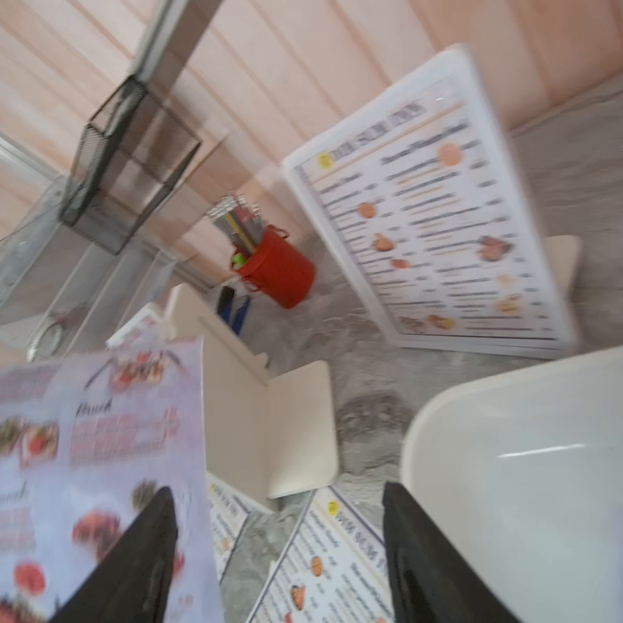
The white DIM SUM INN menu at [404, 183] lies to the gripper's right.
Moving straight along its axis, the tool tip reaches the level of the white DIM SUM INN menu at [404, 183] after 20 centimetres.
